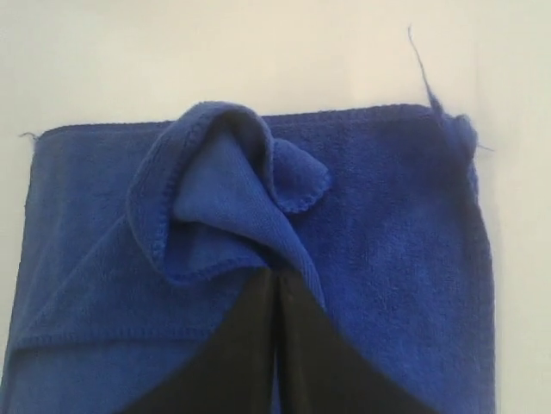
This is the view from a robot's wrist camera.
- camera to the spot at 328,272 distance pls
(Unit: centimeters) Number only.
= 19.8
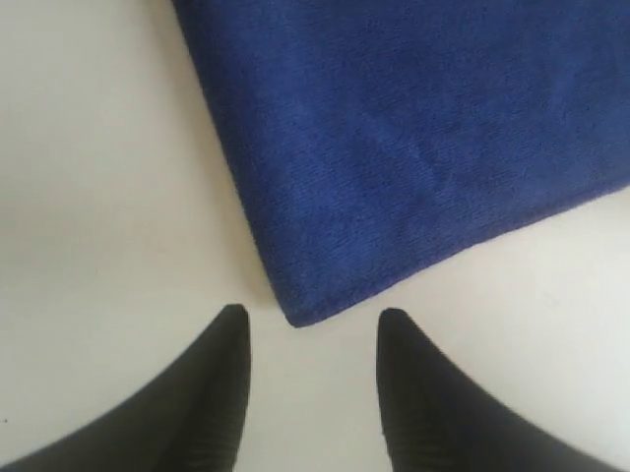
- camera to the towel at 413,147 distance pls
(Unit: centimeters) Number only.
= 16.6
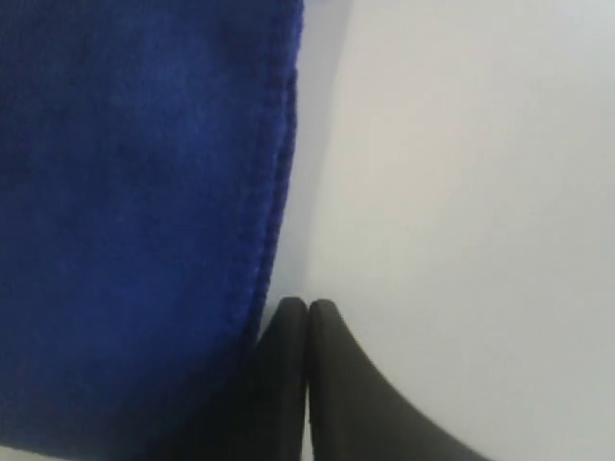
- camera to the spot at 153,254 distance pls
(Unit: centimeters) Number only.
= 11.8
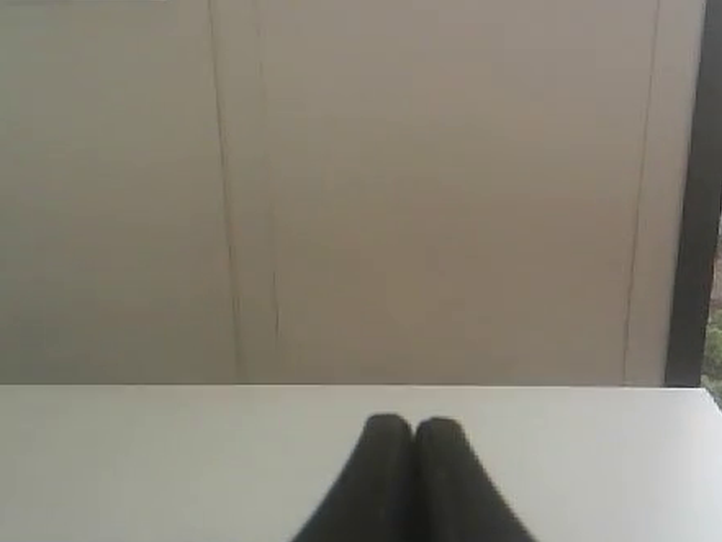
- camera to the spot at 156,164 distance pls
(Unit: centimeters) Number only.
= 90.0
